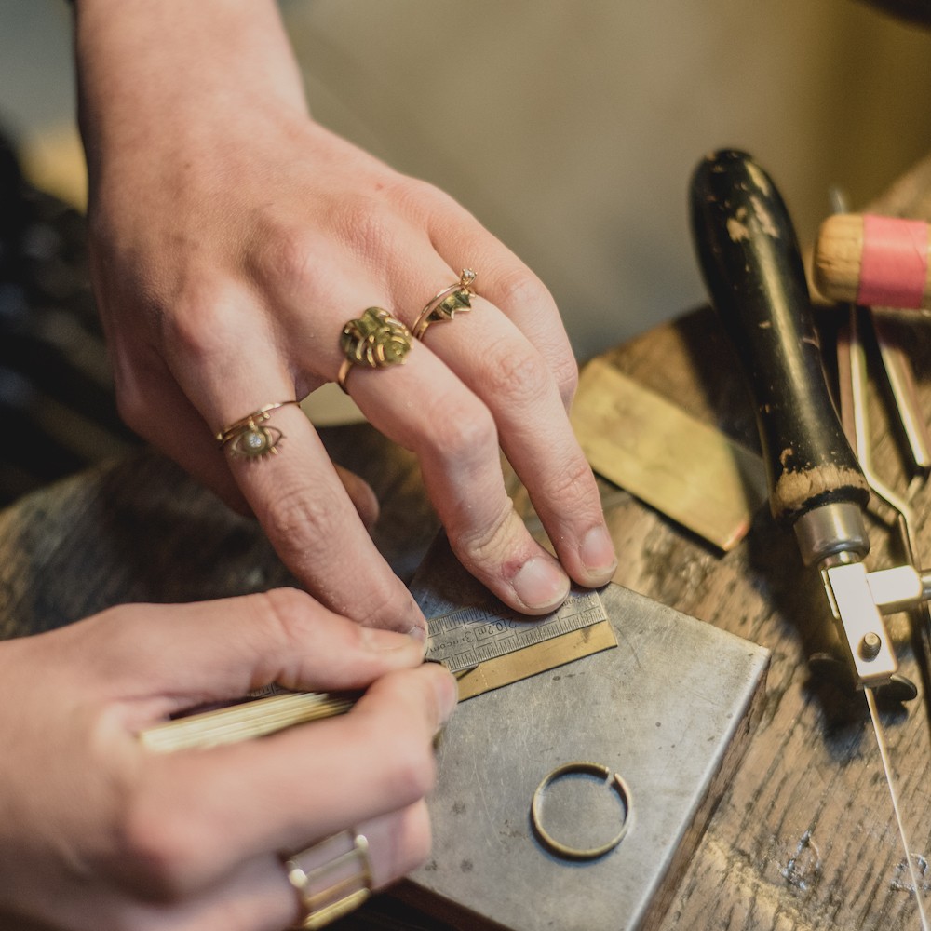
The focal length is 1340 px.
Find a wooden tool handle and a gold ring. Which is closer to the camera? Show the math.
Wooden tool handle: at (772, 334), depth: about 33.2 cm
Gold ring: at (559, 843), depth: about 27.7 cm
Comparison: 27.7 < 33.2
Closer to the camera: gold ring
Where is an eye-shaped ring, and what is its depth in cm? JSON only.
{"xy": [253, 434], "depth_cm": 28.7}
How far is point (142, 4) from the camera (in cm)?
35.5
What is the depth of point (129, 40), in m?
0.347
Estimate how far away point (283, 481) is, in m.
0.286
